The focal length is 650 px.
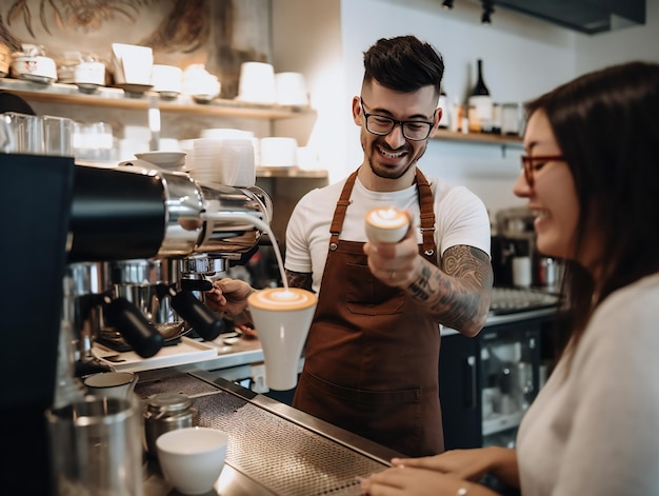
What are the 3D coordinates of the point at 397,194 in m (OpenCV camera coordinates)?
(0.20, -0.15, 1.88)

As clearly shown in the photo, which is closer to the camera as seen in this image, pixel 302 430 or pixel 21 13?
pixel 302 430

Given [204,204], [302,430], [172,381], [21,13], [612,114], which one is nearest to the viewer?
[612,114]

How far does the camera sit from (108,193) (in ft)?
3.30

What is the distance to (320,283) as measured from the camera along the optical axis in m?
1.91

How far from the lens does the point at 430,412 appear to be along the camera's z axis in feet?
5.74

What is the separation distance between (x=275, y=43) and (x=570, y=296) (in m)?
2.82

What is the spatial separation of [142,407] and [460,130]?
299 centimetres

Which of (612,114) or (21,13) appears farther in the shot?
(21,13)

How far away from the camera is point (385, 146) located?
178 centimetres

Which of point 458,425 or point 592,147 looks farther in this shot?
point 458,425

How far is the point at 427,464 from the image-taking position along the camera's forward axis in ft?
3.54

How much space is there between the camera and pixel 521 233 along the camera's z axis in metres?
4.21

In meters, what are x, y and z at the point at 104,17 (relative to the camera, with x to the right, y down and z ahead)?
(-1.03, -1.06, 3.00)

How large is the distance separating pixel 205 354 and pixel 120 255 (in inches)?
57.6

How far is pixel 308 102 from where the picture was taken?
338cm

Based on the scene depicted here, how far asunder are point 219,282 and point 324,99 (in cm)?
180

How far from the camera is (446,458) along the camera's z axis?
1.11 meters

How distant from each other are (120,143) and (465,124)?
6.42 feet

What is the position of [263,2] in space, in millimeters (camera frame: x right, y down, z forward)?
(-354, -1322, 3520)

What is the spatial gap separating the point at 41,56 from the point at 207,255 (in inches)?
68.5

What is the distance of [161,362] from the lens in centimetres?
229

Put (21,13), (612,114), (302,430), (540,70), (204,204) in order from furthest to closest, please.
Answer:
(540,70) → (21,13) → (302,430) → (204,204) → (612,114)
